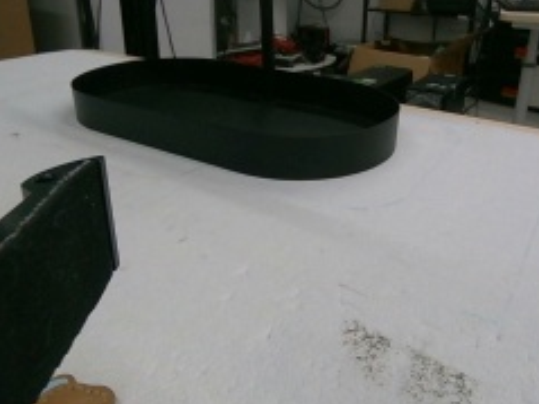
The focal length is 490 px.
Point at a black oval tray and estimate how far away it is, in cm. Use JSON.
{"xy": [231, 109], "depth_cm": 44.5}
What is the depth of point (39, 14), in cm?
219.8
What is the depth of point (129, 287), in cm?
20.8
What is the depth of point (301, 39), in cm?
366.4
